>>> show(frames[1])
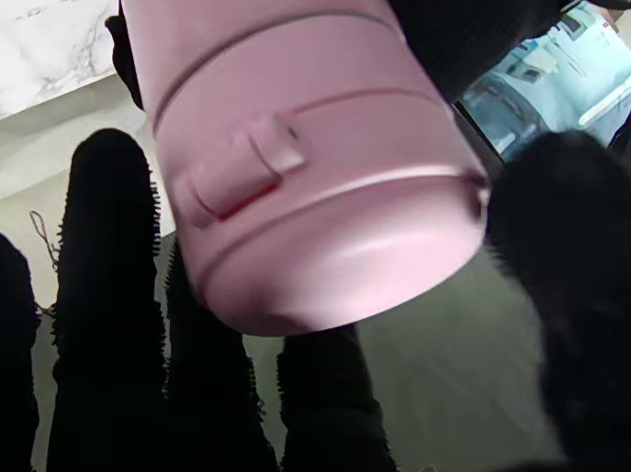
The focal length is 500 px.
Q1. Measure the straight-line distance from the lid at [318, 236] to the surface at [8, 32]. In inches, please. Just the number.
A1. 13.9

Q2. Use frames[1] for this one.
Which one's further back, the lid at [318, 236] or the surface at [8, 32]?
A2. surface at [8, 32]

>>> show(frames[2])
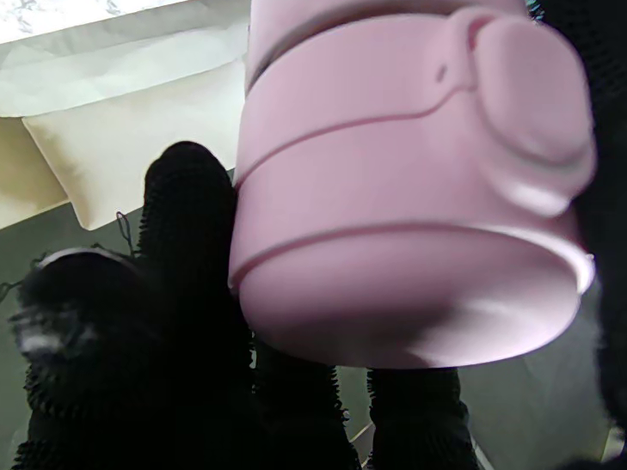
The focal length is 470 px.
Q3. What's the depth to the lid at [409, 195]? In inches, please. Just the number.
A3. 2.7

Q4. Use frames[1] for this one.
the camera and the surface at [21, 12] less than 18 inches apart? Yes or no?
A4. yes

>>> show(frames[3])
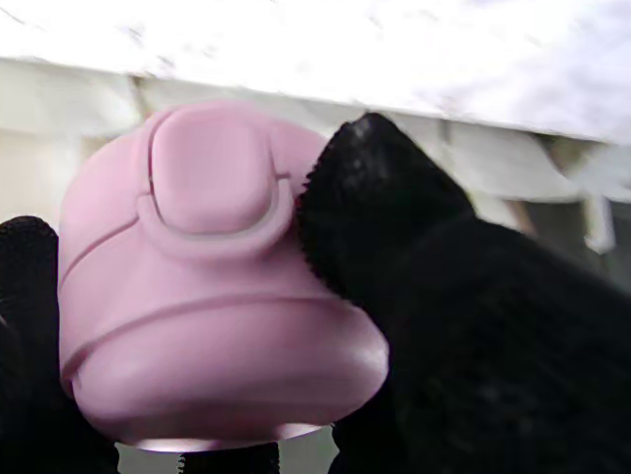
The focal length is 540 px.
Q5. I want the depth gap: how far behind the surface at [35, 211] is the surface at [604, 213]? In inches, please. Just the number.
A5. 29.0

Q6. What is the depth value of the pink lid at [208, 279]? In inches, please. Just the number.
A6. 3.1

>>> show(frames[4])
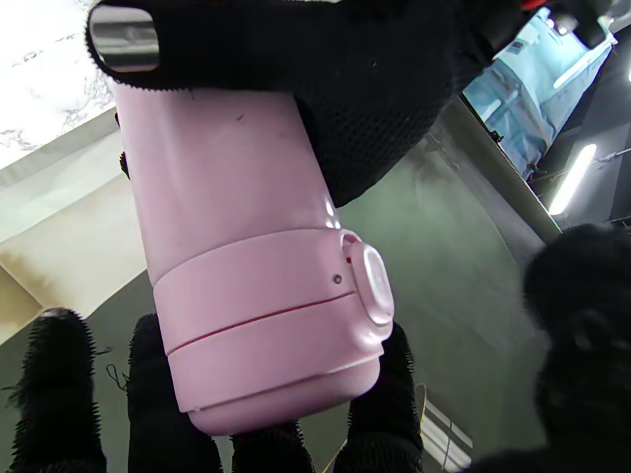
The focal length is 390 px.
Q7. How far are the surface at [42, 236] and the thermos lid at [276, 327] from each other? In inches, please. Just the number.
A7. 21.1

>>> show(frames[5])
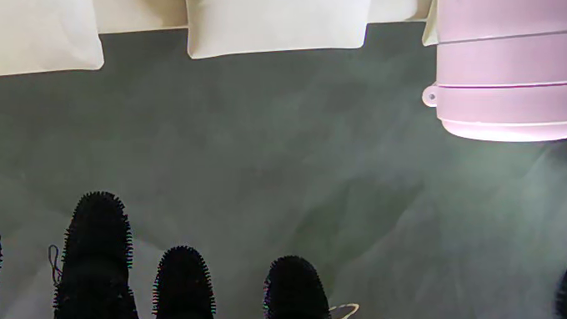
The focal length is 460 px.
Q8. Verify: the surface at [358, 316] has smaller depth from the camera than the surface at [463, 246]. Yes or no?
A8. yes

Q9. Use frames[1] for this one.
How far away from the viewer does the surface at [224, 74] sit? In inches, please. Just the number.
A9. 3.7

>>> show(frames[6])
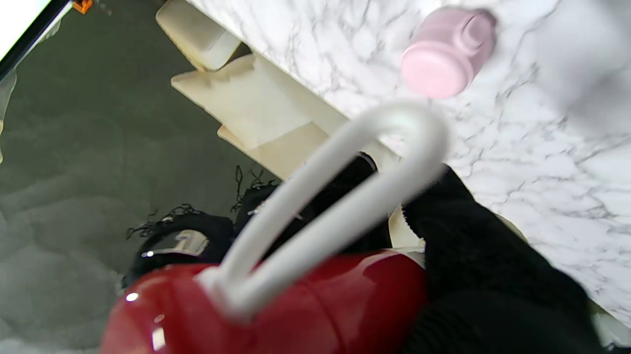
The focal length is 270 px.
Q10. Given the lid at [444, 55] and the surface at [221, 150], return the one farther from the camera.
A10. surface at [221, 150]

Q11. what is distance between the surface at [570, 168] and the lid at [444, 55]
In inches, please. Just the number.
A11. 8.6

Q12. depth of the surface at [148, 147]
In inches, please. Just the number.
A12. 19.8

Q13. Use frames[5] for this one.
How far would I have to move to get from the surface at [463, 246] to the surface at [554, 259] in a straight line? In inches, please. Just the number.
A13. 14.8

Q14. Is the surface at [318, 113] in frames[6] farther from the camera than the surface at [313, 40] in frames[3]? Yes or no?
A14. yes

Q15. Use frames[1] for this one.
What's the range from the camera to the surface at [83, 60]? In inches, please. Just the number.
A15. 17.0

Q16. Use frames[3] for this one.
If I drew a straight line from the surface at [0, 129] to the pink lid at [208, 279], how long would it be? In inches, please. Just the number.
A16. 17.9

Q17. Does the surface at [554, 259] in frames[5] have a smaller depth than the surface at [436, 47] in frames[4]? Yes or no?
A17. no

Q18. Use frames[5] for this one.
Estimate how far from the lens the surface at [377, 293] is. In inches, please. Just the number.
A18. 35.5

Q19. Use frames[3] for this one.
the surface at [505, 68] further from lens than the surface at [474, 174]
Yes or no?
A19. no

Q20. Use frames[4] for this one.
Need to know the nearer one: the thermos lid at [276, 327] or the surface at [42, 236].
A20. thermos lid at [276, 327]

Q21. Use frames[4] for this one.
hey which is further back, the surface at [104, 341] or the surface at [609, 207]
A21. surface at [609, 207]

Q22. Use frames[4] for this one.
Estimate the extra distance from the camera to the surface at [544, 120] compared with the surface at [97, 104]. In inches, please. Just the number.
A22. 96.4

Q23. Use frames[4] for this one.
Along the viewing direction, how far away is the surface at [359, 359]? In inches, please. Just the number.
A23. 3.8

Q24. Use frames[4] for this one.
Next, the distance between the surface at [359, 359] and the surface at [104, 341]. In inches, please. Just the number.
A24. 20.4

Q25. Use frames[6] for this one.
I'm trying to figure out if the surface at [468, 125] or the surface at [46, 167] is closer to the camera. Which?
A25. surface at [468, 125]

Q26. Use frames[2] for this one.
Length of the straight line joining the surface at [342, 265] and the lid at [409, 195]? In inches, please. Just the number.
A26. 0.6

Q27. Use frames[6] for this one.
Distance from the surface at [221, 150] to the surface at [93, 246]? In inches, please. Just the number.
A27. 11.2

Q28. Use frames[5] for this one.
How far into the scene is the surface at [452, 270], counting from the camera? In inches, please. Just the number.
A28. 40.5

